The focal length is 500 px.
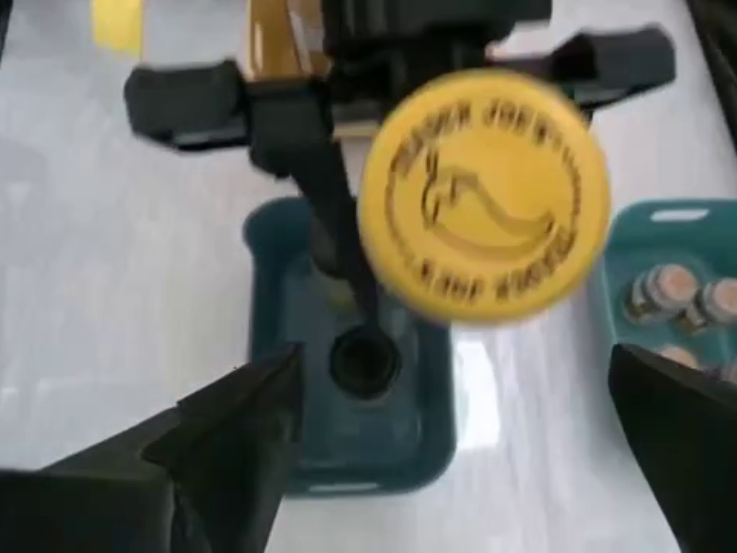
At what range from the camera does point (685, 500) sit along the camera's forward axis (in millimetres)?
78

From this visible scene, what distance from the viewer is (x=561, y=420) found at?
394 millimetres

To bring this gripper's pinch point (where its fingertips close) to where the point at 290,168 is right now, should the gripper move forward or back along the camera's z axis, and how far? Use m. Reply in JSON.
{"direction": "forward", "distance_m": 0.064}

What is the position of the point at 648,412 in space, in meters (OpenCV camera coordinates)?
(0.052, 0.025, 0.088)

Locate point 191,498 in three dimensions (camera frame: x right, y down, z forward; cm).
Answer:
(-2.2, 2.8, 6.4)

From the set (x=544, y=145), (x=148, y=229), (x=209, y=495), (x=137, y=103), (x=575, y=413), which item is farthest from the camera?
(x=148, y=229)

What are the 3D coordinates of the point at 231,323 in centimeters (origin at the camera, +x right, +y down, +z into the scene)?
(-11.4, 3.9, 43.1)

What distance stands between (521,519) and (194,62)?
51.9 cm

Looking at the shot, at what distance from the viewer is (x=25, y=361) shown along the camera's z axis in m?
0.424

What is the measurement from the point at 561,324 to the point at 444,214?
14.38 inches

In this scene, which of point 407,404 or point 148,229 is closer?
point 407,404

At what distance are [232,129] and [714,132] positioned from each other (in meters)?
0.529

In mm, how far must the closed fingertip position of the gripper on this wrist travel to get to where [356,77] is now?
115

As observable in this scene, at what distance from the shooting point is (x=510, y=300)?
3.75 inches

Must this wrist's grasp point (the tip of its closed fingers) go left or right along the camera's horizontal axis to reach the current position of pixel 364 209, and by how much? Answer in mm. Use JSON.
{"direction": "left", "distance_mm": 21}

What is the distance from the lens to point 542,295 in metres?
0.094

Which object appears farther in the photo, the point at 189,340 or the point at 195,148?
the point at 189,340

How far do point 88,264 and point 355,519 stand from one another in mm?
312

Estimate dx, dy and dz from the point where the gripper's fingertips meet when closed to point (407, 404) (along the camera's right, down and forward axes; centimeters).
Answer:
(1.1, 8.4, 29.0)

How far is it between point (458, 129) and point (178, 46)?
0.521 metres

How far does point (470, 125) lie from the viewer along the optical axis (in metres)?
0.093

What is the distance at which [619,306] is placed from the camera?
417 mm

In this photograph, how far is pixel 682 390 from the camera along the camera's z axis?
7.8 cm

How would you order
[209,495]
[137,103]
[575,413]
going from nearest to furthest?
[209,495]
[137,103]
[575,413]

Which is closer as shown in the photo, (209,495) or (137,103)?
(209,495)

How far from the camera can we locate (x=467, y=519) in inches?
14.62

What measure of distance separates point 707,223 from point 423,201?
1.304 feet
